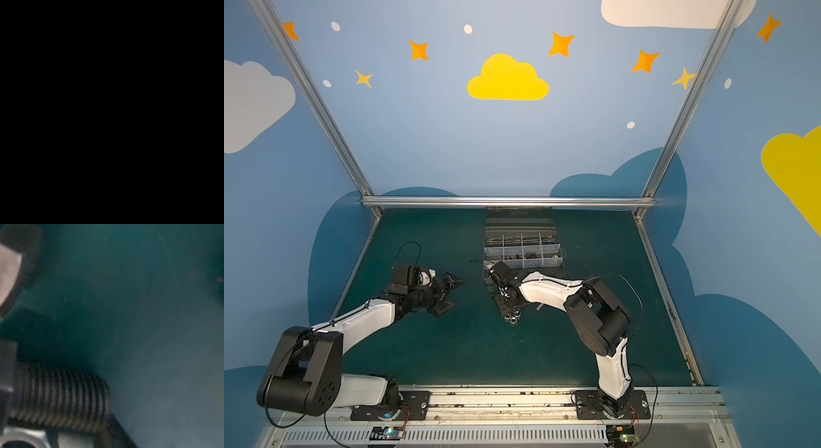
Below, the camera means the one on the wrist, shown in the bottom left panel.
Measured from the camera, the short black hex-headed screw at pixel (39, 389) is 3.2 inches away.
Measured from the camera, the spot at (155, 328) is 3.9 inches away.
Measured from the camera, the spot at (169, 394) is 4.3 inches away.
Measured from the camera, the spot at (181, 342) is 4.1 inches away.
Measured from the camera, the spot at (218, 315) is 4.1 inches away.
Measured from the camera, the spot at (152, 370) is 4.1 inches away.
